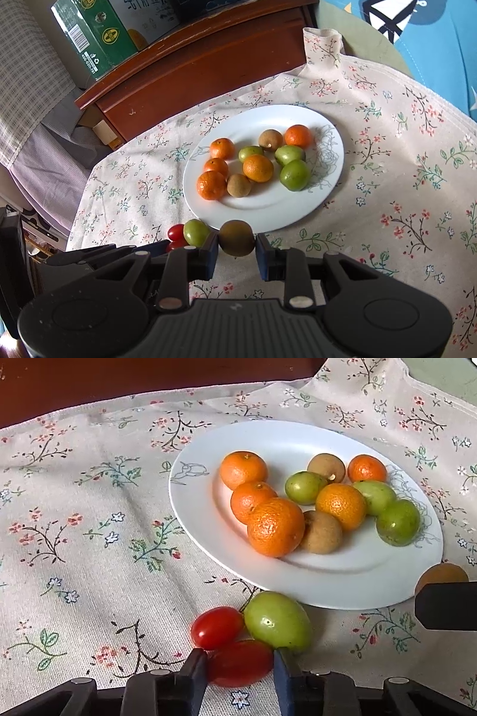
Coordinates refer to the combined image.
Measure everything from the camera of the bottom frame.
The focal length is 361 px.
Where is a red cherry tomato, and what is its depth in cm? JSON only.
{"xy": [239, 662], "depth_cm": 15.5}
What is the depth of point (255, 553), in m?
0.21
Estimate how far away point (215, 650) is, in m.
0.16
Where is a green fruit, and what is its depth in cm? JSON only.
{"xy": [277, 621], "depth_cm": 16.6}
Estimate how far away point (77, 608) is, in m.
0.18
